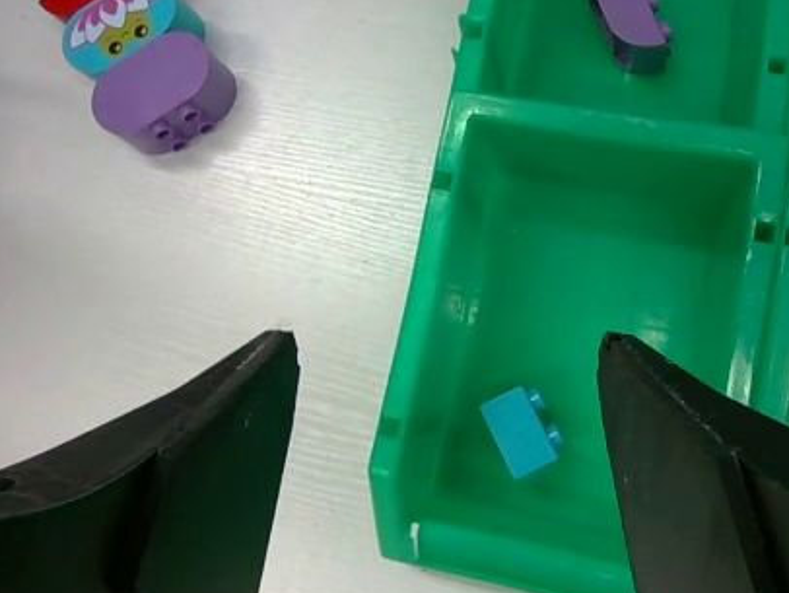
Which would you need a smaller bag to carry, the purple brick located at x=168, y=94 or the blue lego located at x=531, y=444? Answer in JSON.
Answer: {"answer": "the blue lego"}
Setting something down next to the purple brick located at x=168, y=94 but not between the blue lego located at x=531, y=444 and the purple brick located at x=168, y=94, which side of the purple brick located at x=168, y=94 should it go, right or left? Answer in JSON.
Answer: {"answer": "left"}
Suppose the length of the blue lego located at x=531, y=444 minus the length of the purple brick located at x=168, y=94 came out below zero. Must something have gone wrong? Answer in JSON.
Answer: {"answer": "no"}
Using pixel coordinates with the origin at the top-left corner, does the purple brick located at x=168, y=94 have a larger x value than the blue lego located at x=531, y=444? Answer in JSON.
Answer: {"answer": "no"}
